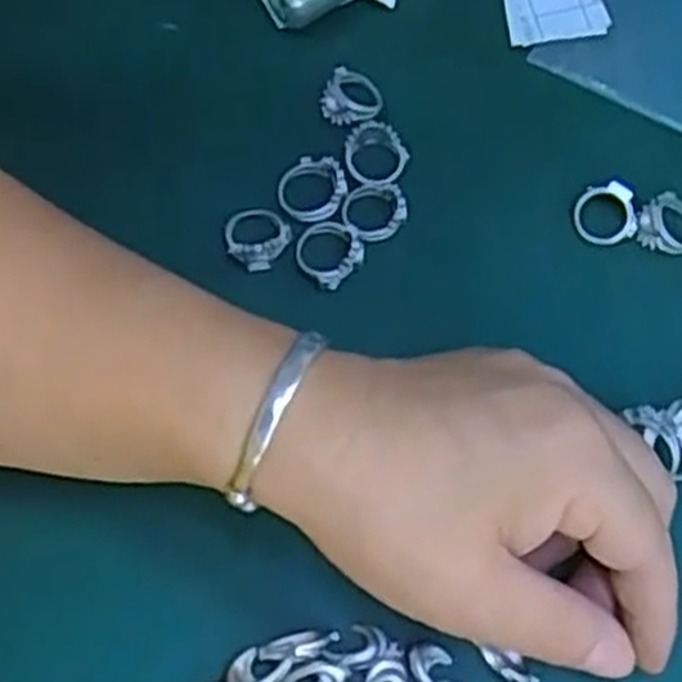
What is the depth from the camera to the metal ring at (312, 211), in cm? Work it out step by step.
Edge pixels: (277, 190), (347, 190)
Real size across the line of sight ≈ 2.5 cm
Apparent size = 347 - 277 = 70 px
Focal length ≈ 990 px
Distance = focal length * real size / apparent size = 990 * 2.5 / 70 = 35.4 cm
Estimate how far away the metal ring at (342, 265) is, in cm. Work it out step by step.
Edge pixels: (304, 230), (351, 274)
Real size across the line of sight ≈ 2.2 cm
Apparent size = sqrt((351 - 304)^2 + (274 - 230)^2) = 64 px
Distance = focal length * real size / apparent size = 990 * 2.2 / 64 = 34.0 cm
